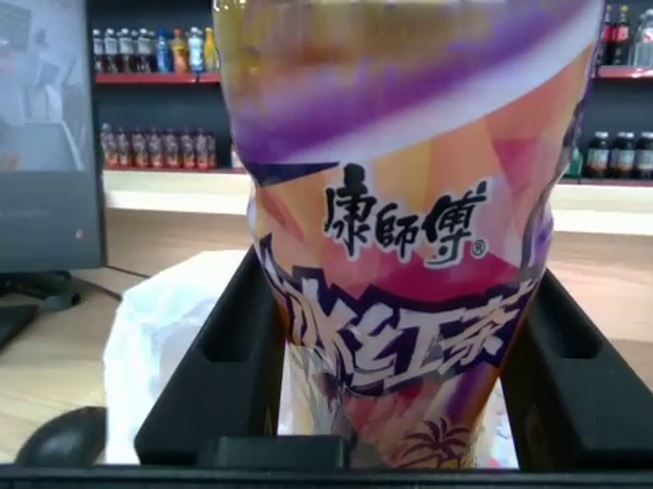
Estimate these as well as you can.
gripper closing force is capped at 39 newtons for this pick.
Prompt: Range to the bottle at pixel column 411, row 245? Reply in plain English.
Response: The distance between the lens and the bottle at pixel column 411, row 245 is 7 centimeters.

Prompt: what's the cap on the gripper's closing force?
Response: it's capped at 39 newtons.

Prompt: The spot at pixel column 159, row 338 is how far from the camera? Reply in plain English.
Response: From where the picture was taken, the spot at pixel column 159, row 338 is about 33 centimeters away.

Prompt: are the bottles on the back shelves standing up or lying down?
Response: they're standing upright in rows.

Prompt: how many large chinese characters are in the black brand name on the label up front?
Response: there are three.

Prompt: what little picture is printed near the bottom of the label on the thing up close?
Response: there's a palm tree printed there.

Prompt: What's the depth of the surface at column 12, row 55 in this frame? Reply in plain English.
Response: The z-distance from the camera to the surface at column 12, row 55 is 47 centimeters.

